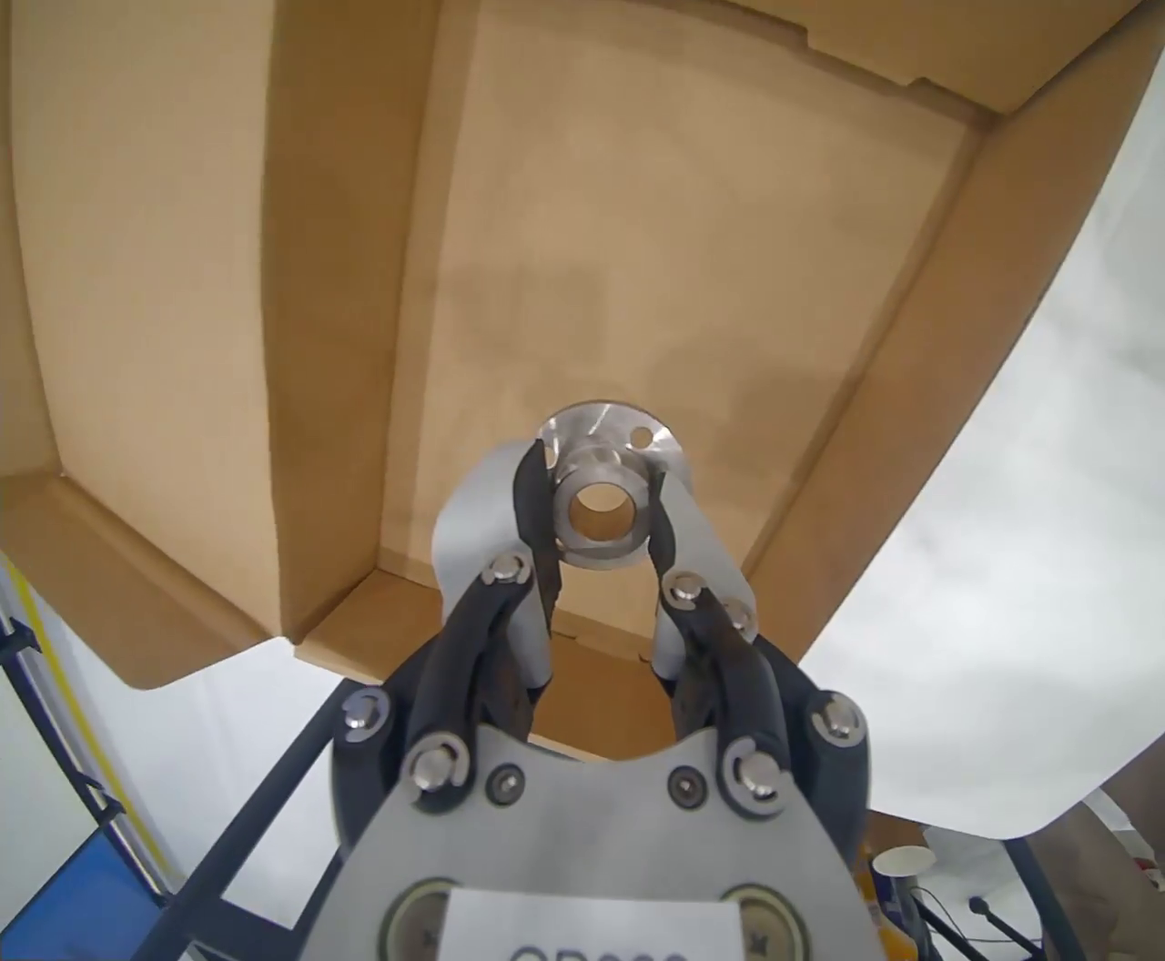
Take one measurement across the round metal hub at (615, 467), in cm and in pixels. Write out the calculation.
True size ≈ 5.0 cm
Edges: (604, 401), (633, 563)
Apparent size = √((633 - 604)² + (563 - 401)²) = 165 px
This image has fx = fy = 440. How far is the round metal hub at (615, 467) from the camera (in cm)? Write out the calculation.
Depth = focal length × true size / apparent size = 440 × 5.0 / 165 = 13.3 cm
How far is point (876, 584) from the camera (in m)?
0.21
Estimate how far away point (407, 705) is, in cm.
7.6
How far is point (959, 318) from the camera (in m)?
0.13
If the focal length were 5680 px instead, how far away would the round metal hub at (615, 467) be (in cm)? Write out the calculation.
Depth = focal length × true size / apparent size = 5680 × 5.0 / 165 = 172.1 cm
